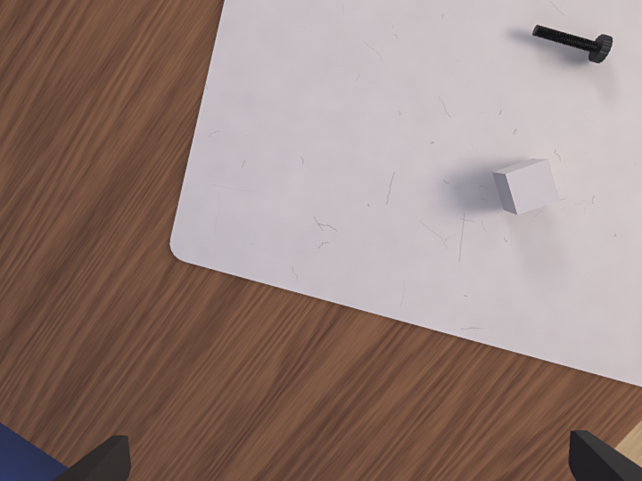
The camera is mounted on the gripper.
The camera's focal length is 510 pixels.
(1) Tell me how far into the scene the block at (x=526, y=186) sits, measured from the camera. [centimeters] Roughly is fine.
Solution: 27
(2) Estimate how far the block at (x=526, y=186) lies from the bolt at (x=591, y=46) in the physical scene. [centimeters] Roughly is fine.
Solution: 8
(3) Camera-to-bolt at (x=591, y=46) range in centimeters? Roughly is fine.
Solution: 28
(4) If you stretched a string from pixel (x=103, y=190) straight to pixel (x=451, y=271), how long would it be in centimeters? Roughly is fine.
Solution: 21
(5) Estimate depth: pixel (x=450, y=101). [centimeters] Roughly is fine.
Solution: 29
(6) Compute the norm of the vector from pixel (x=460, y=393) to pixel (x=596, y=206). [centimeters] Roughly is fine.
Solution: 14
